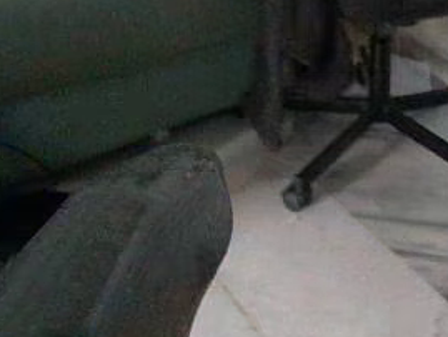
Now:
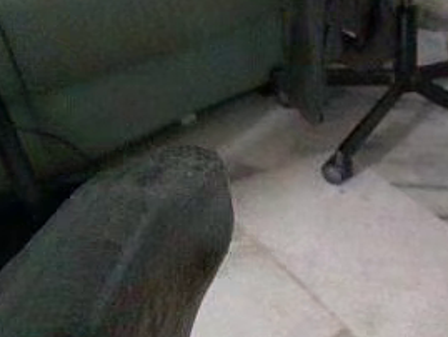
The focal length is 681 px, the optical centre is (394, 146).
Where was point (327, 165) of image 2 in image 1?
[287, 191]
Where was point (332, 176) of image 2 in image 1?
[291, 202]
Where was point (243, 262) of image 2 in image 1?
hidden
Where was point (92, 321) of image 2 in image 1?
on the gripper
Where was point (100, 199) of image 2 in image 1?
on the gripper
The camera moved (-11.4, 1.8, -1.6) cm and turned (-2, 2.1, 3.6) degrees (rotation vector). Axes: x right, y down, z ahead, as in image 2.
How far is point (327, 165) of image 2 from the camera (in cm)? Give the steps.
Match in image 1: (287, 191)
Lens distortion: small
Without the rotation = (287, 191) rotated by (2, -2.1, -3.6) degrees = (264, 175)
Shift in x = 264 − 327 = -63 px
Pixels from centre = 264 − 394 = -130 px
Depth = (focal length × move right − pixels from centre × move ahead) ÷ shift = (681 × (-11.4) − (-130) × (-1.6)) ÷ (-63) = (-7763.4 − 208) ÷ (-63) = -7971.4 ÷ (-63) = 126.5 cm
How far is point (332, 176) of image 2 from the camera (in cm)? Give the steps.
Match in image 1: (291, 202)
Lens distortion: small
Without the rotation = (291, 202) rotated by (2, -2.1, -3.6) degrees = (269, 186)
Shift in x = 269 − 332 = -63 px
Pixels from centre = 269 − 394 = -125 px
Depth = (focal length × move right − pixels from centre × move ahead) ÷ shift = (681 × (-11.4) − (-125) × (-1.6)) ÷ (-63) = (-7763.4 − 200) ÷ (-63) = -7963.4 ÷ (-63) = 126.4 cm
